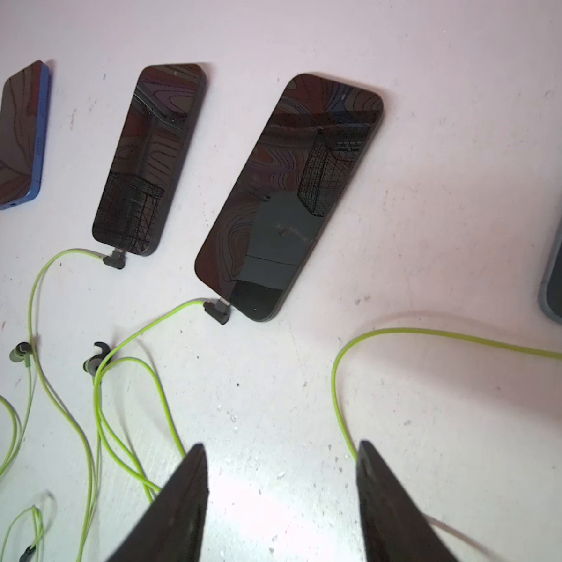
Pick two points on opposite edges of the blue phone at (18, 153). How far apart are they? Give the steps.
Real size ≈ 15.4 cm
Opposite edges: (13, 205), (29, 65)
Apparent size = √((29 - 13)² + (205 - 65)²) = 141 px
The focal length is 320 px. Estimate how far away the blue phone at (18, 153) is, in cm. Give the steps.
Depth = focal length · real size / apparent size = 320 · 15.4 / 141 = 35.0 cm
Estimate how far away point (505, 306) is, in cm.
15.5
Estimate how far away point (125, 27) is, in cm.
31.4
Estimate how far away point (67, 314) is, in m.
0.274
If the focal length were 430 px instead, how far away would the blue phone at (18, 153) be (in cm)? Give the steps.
Depth = focal length · real size / apparent size = 430 · 15.4 / 141 = 47.0 cm
